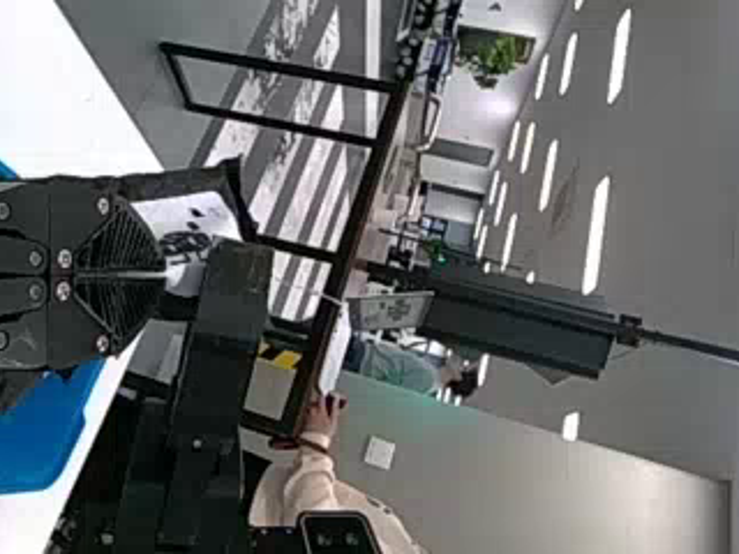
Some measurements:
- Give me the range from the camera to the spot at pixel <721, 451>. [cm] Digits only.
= 248.0
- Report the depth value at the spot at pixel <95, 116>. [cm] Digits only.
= 52.8
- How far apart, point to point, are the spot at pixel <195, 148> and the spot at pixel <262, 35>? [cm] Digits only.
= 86.3
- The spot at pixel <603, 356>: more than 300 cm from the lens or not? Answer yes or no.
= no
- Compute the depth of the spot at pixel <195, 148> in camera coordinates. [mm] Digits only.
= 2252
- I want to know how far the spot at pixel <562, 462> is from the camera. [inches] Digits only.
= 94.3
